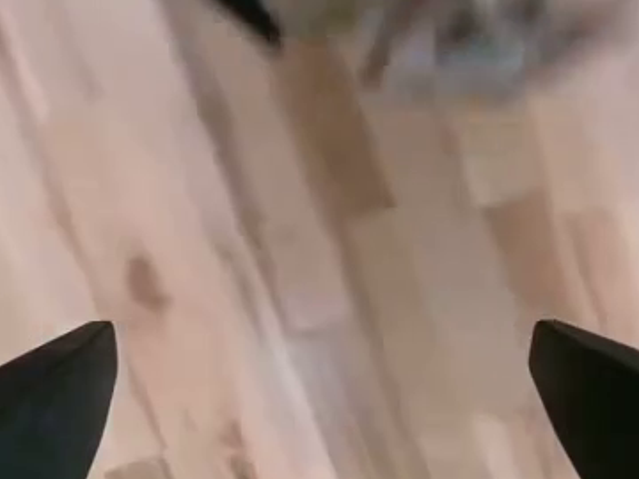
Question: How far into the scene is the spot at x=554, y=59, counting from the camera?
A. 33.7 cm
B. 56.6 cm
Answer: A.

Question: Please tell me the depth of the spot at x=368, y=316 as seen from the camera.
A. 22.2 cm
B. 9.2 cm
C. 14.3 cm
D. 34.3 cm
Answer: D.

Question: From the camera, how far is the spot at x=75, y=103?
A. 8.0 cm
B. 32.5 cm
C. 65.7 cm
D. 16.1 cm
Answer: B.

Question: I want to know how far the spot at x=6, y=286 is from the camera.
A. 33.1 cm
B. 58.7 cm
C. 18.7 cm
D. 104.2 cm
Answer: A.

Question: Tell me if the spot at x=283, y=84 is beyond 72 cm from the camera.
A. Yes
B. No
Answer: B.

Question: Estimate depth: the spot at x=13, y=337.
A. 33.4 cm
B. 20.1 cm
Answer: A.

